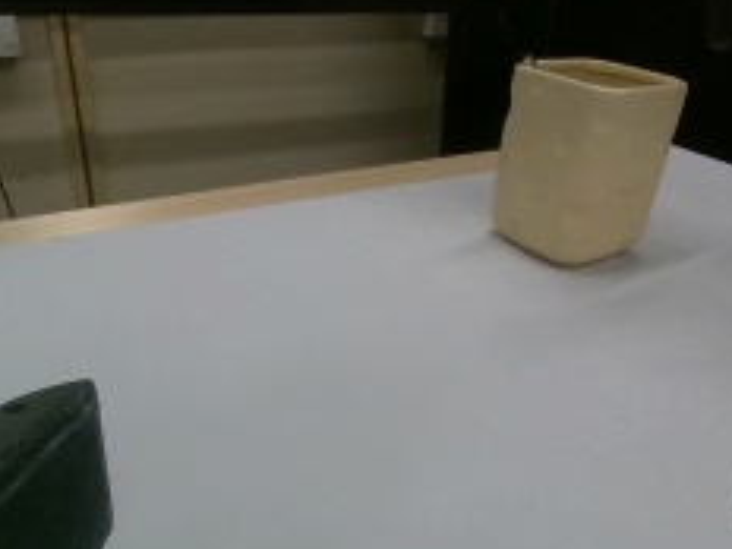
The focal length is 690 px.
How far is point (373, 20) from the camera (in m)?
1.714
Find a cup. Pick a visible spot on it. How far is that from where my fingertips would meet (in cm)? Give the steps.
Where the fingertips would meet: pixel (419, 406), depth ~ 11.4 cm
Cup: pixel (585, 159), depth ~ 38.6 cm
Forward = object depth - fingertip depth = 38.6 - 11.4 = 27.2 cm
Right of the fingertips ~ 11.7 cm
Down from the fingertips ~ -12.1 cm
Straight-line distance = sqrt(forward**2 + right**2 + down**2) = sqrt(27.2**2 + 11.7**2 + (-12.1)**2) = 32.0 cm
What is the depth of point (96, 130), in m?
1.449
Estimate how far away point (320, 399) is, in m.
0.299
